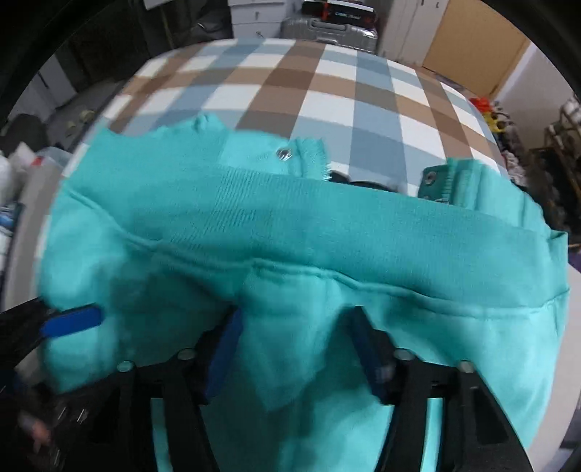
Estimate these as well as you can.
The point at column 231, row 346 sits 94 mm from the camera.
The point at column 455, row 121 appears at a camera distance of 248 mm.
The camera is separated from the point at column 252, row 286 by 113 mm.
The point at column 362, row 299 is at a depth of 112 mm.
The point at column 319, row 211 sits 106 mm from the camera.
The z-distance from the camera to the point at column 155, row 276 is 118 mm.
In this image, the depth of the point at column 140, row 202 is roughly 115 mm.
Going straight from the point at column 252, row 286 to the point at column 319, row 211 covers 51 mm.
